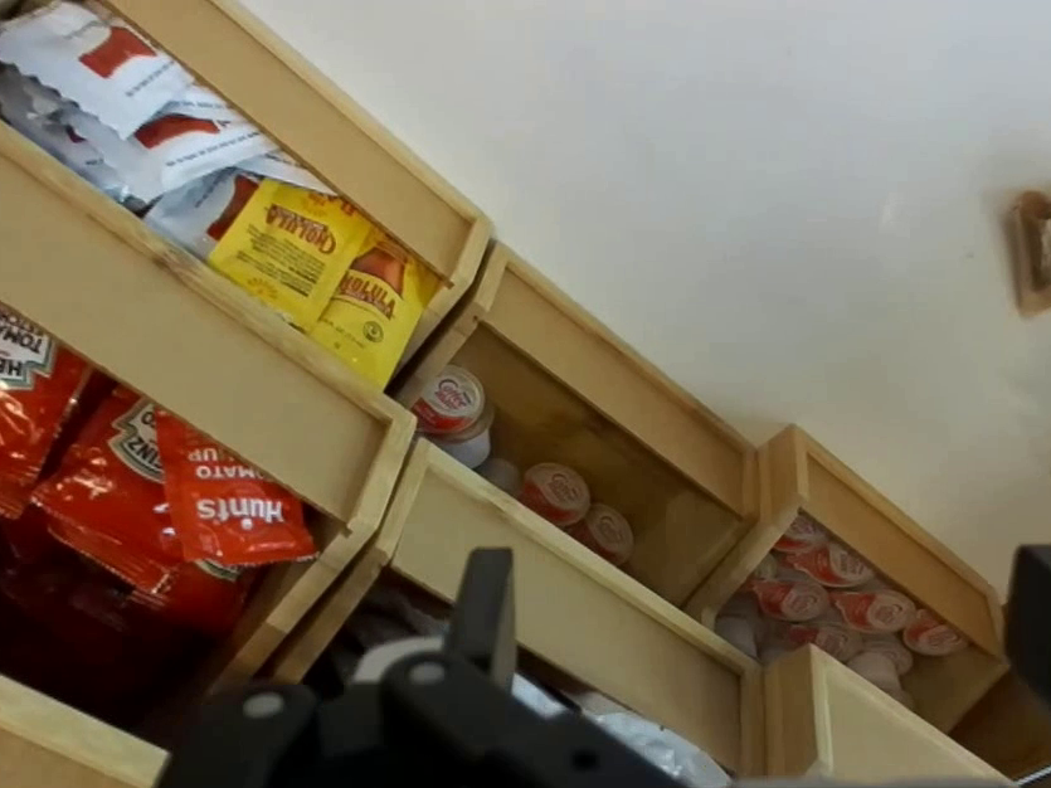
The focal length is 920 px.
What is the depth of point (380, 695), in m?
0.112
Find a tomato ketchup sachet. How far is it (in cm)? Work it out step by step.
Pixel: (236, 511)
Endpoints: (188, 558), (248, 466)
Apparent size = sqrt((248 - 188)^2 + (558 - 466)^2) = 110 px
Real size ≈ 2.8 cm
Distance = focal length * real size / apparent size = 920 * 2.8 / 110 = 23.4 cm
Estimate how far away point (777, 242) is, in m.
0.371
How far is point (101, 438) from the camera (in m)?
0.247
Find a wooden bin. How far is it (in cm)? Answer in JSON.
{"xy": [694, 467], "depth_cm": 40.7}
